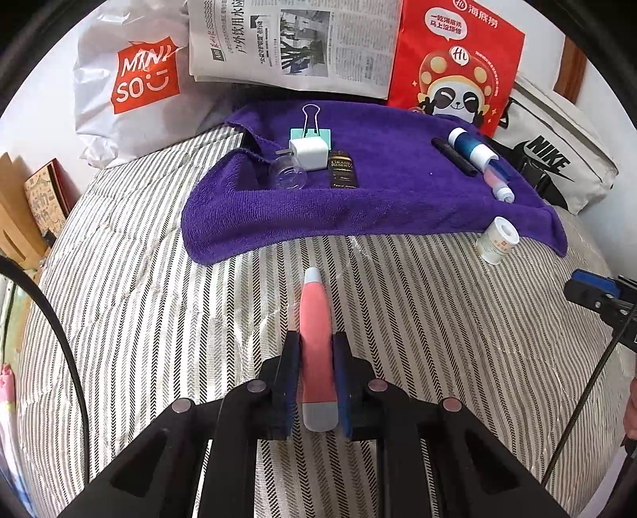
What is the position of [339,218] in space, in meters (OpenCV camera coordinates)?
(0.016, -0.037, 0.152)

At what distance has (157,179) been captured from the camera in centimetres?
21.1

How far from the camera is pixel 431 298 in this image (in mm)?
147

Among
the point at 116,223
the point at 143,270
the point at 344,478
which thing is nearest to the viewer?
the point at 344,478

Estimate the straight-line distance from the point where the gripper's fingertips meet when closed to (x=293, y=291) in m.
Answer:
0.032

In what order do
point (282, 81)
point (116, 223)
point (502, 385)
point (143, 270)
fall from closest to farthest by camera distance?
point (502, 385)
point (143, 270)
point (116, 223)
point (282, 81)

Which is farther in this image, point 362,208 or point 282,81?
point 282,81

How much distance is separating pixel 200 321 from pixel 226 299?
20mm

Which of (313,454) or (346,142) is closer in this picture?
(313,454)

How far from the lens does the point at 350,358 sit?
0.095 meters

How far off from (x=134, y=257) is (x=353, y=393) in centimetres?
18.0

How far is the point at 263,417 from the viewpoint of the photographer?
6.8 centimetres

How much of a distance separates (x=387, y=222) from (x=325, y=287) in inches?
2.49

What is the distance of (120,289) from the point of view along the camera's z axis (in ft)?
0.446

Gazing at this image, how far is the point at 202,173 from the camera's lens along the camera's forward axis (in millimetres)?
213

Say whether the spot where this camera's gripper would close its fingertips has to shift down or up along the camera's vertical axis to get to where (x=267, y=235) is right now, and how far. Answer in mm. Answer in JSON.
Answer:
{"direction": "up", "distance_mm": 61}

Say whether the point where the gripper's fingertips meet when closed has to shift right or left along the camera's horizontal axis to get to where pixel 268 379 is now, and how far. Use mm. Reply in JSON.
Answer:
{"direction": "left", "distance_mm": 17}

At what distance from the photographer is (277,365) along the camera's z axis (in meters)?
0.093

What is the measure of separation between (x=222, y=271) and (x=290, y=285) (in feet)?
0.152

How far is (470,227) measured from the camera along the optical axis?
6.93 inches

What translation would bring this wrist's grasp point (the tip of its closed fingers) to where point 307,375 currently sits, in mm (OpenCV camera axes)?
(-3, 12, -23)

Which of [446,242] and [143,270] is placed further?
[446,242]

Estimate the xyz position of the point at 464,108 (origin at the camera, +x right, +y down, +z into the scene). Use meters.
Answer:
(0.240, -0.267, 0.267)

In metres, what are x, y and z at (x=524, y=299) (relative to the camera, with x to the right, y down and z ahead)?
(0.178, 0.020, 0.151)

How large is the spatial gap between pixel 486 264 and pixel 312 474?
19.4 centimetres

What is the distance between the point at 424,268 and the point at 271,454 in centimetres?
14.9

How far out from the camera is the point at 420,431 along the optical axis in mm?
63
